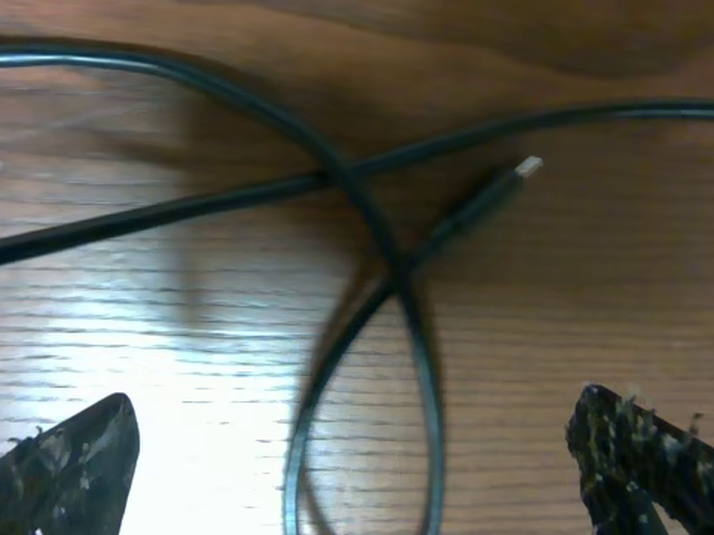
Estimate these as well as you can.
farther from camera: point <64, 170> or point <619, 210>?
Point <619, 210> is the more distant one.

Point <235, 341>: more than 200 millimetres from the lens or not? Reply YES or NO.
NO

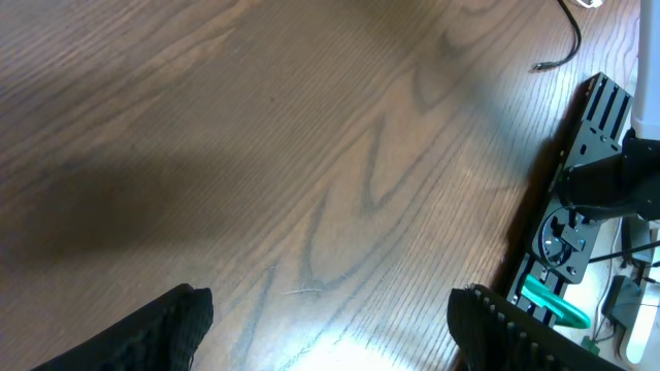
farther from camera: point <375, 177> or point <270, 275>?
Point <375, 177> is the more distant one.

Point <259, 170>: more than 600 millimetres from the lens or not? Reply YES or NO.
NO

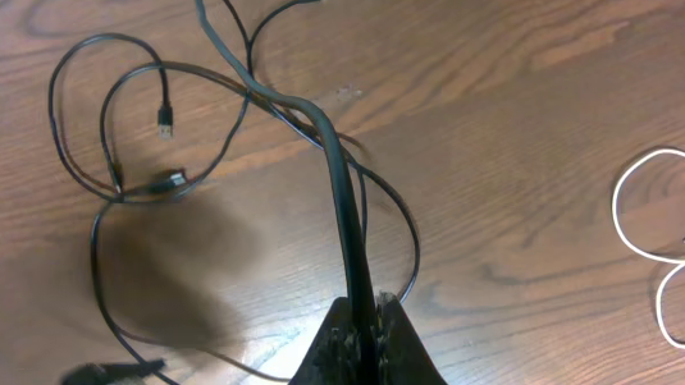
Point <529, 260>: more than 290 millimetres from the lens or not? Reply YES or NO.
YES

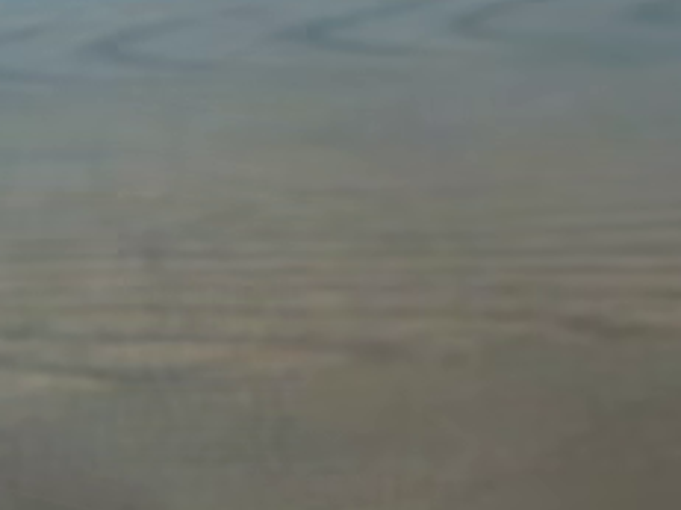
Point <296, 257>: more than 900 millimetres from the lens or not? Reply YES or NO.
NO

